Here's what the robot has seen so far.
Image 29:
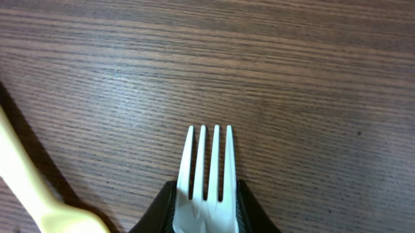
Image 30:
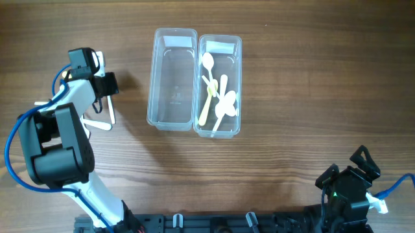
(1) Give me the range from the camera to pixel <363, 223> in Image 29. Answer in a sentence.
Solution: The range from the camera to pixel <363, 223> in Image 29 is 99 millimetres.
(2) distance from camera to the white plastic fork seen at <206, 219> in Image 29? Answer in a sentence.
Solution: The estimated depth of the white plastic fork seen at <206, 219> in Image 29 from the camera is 95 millimetres.
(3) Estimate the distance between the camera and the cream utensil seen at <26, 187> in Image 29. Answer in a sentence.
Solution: As far as I can tell, the cream utensil seen at <26, 187> in Image 29 is 94 millimetres from the camera.
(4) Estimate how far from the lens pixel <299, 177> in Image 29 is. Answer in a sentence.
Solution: The camera sees pixel <299, 177> in Image 29 at a depth of 100 millimetres.
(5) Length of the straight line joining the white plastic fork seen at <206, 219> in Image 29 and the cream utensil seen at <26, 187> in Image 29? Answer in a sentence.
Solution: The white plastic fork seen at <206, 219> in Image 29 and the cream utensil seen at <26, 187> in Image 29 are 82 millimetres apart.
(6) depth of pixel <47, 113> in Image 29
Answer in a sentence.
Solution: Along the camera's viewing axis, pixel <47, 113> in Image 29 is 103 millimetres out.
